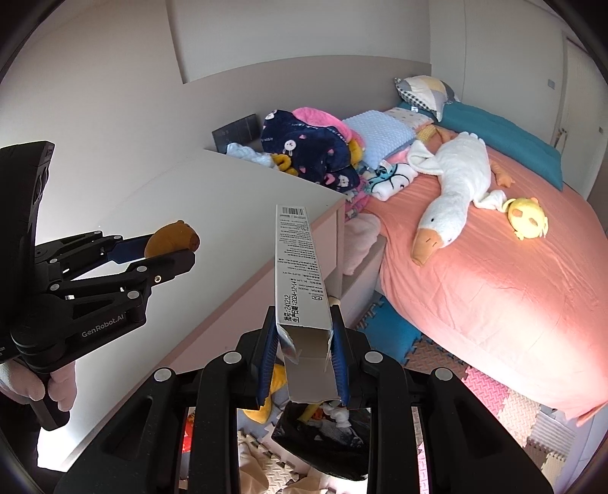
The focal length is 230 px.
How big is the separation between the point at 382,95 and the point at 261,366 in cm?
160.3

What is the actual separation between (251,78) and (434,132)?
3.824 ft

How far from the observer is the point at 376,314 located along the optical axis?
1003 millimetres

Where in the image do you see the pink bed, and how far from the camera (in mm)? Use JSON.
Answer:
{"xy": [494, 285], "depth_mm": 530}

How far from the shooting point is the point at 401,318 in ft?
3.190

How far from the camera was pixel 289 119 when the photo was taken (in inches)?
24.48

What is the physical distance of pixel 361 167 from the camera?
0.754 metres

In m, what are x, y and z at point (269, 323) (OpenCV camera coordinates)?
(-0.016, 0.031, 0.103)

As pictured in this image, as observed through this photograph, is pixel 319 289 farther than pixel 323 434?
No

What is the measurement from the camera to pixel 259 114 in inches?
26.91

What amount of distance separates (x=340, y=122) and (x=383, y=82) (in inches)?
35.97

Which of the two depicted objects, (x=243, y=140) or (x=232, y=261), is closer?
(x=232, y=261)

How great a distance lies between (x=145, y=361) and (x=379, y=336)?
3.023ft

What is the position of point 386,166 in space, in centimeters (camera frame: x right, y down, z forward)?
(29.2, -31.5, 75.0)

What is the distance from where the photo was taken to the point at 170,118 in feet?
1.561

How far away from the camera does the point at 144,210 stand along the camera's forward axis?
422 millimetres

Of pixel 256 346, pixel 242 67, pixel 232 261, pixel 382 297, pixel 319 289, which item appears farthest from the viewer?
pixel 382 297

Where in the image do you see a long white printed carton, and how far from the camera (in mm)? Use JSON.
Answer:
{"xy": [300, 289], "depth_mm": 120}

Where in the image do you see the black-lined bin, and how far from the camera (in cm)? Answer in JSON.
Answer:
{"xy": [327, 441], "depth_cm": 62.9}

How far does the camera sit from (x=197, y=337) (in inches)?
9.68
